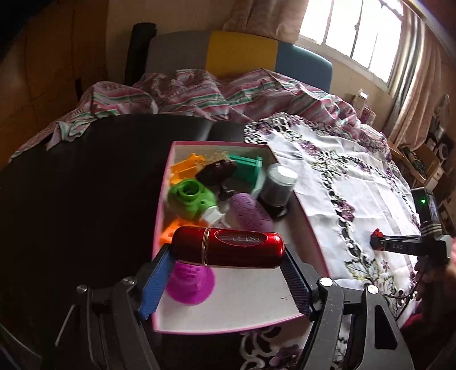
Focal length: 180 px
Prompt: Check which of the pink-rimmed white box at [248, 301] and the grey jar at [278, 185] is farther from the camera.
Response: The grey jar.

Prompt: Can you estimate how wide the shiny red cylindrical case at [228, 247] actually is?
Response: 2.4cm.

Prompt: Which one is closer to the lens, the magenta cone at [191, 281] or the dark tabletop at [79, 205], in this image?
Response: The magenta cone.

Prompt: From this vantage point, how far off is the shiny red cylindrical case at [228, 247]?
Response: 10.0cm.

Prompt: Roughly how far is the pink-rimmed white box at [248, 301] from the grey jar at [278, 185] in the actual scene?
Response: 14.3cm.

